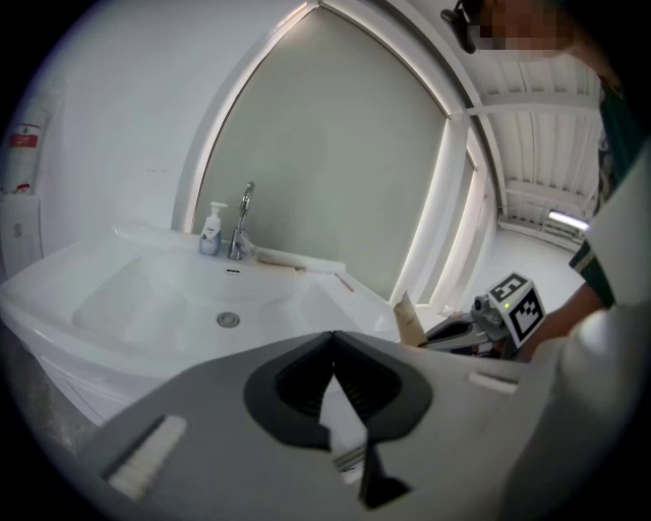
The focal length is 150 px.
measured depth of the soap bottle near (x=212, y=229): 404 millimetres
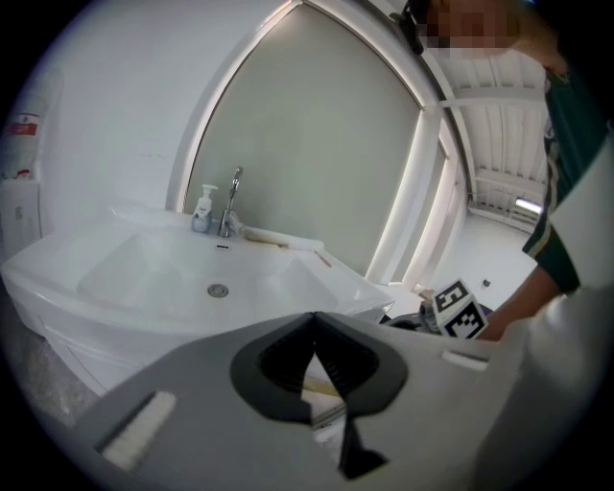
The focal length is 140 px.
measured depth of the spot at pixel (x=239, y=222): 484 millimetres
